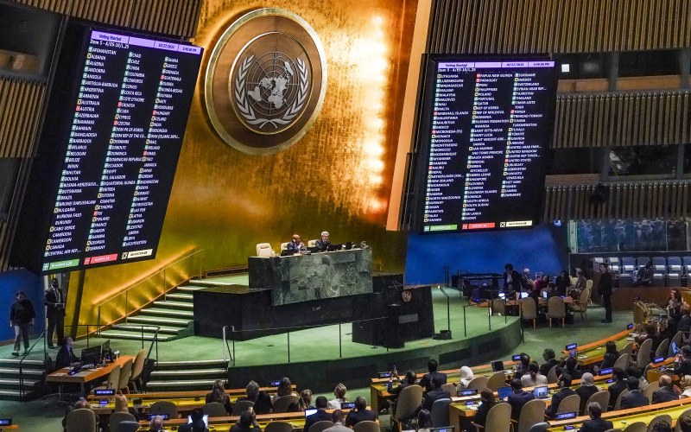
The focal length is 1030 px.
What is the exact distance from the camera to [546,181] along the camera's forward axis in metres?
23.9

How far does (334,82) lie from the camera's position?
2258 centimetres

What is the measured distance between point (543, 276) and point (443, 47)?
21.8ft

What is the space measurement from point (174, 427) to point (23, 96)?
6.31 metres

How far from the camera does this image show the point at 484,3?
21516 millimetres

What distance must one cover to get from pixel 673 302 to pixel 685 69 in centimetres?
661

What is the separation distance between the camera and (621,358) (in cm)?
1548

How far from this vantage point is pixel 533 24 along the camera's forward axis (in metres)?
21.9

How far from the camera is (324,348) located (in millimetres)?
18594

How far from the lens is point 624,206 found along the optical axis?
23.9 m

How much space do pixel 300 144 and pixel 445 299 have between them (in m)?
5.19

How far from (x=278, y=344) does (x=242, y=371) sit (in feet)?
7.02

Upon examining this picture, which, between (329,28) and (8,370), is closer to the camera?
(8,370)

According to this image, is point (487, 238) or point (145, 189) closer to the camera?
point (145, 189)

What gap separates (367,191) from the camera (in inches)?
936

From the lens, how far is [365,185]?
77.7ft

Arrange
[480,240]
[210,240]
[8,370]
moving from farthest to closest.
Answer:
[480,240], [210,240], [8,370]

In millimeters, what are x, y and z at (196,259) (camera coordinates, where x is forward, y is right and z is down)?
(21531, -3123, 914)

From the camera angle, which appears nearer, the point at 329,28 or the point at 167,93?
the point at 167,93

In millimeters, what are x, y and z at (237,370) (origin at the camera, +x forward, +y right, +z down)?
(16969, -1776, 2547)

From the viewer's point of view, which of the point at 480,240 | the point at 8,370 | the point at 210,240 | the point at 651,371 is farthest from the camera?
the point at 480,240

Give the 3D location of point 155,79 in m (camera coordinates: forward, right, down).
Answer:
(16.33, -3.03, -2.18)

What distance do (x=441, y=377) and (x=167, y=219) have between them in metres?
8.58
